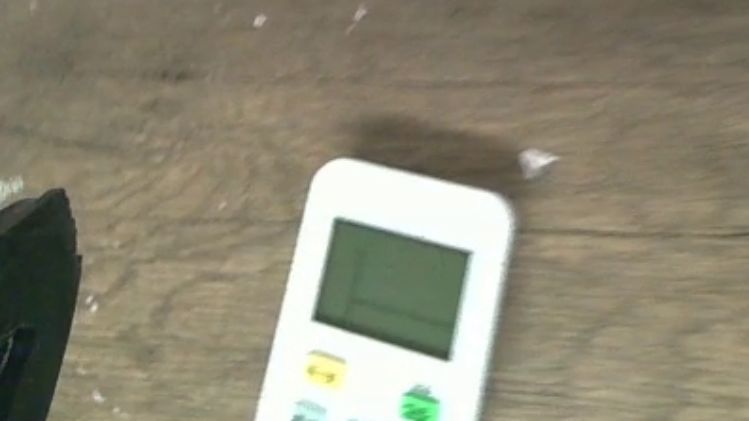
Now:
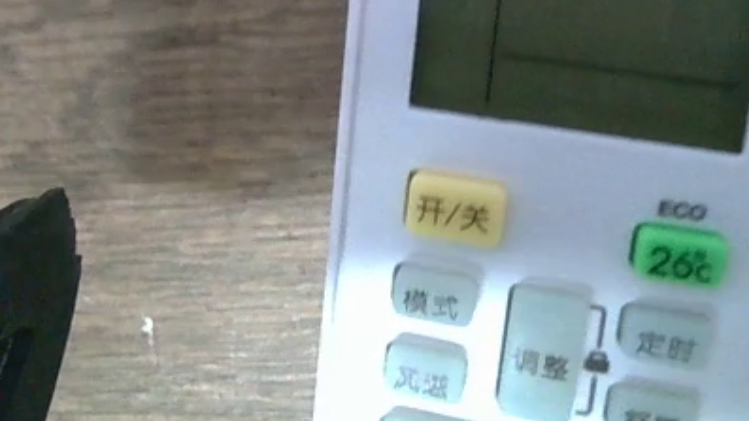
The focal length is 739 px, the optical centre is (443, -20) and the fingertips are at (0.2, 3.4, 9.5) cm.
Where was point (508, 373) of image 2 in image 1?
out of view
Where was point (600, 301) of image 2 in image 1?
out of view
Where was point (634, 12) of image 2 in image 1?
[410, 287]
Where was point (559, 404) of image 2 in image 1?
out of view
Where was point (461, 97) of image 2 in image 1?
[335, 318]
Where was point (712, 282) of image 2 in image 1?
out of view
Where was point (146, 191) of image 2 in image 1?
[183, 360]
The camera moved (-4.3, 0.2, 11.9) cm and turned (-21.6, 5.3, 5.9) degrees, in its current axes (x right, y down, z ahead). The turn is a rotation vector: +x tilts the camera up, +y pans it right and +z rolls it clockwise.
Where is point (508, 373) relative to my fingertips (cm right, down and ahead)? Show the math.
In image 1: out of view, so can't triangulate
Estimated depth ≈ 8.7 cm
Right of the camera = (x − centre x) × depth ÷ focal length = (508 − 443) × 8.7 ÷ 739 = 0.8 cm
Down from the camera = (y − centre y) × depth ÷ focal length = (373 − (-20)) × 8.7 ÷ 739 = 4.6 cm
From the fingertips = (right, down, depth) − fingertips = (0.8, 4.6, 8.7) − (0.2, 3.4, 9.5) = (0.6, 1.2, -0.8) cm
Is that point where the fingertips would close? yes
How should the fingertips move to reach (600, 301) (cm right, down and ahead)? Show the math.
In image 1: out of view, so can't triangulate
Estimated depth ≈ 8.5 cm
Right of the camera = (x − centre x) × depth ÷ focal length = (600 − 443) × 8.5 ÷ 739 = 1.8 cm
Down from the camera = (y − centre y) × depth ÷ focal length = (301 − (-20)) × 8.5 ÷ 739 = 3.7 cm
From the fingertips = (right, down, depth) − fingertips = (1.8, 3.7, 8.5) − (0.2, 3.4, 9.5) = (1.6, 0.3, -1.0) cm
Is that point where the fingertips would close? yes
